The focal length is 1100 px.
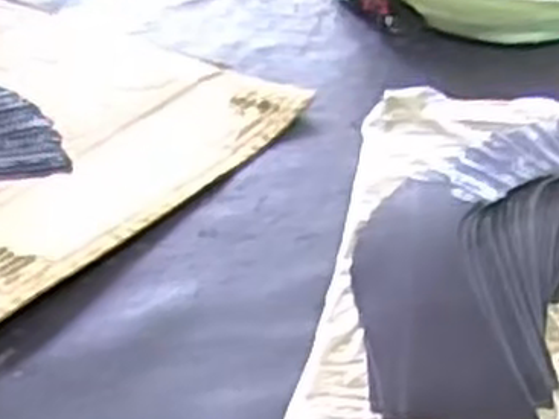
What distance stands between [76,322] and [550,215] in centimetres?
21.2

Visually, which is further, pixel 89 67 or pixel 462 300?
pixel 89 67

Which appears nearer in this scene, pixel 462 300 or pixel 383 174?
pixel 462 300

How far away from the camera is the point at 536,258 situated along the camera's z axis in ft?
1.533

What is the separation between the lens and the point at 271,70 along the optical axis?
2.177 ft

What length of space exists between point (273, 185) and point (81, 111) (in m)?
0.128

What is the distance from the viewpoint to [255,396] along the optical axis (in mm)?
422

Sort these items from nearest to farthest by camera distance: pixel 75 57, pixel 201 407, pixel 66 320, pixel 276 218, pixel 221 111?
pixel 201 407, pixel 66 320, pixel 276 218, pixel 221 111, pixel 75 57

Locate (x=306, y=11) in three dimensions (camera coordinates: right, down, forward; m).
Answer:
(0.019, -0.130, 0.734)

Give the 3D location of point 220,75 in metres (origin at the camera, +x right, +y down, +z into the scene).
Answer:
(-0.034, -0.078, 0.656)

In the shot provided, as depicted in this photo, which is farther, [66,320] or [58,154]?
[58,154]

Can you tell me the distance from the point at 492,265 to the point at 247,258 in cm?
11.2

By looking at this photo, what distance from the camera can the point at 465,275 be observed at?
45.8cm

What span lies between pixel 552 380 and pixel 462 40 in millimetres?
328

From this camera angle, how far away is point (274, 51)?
0.686 metres

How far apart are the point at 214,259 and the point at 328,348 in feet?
0.285

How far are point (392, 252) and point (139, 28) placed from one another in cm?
31.3

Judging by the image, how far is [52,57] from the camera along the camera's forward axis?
26.92 inches

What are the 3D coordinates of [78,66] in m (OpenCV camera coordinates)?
(-0.118, -0.084, 0.673)

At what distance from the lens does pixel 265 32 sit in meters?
0.712

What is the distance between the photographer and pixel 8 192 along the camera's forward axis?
1.821 feet

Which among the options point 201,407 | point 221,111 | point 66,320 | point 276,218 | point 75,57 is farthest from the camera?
point 75,57

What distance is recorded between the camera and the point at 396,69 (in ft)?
2.196
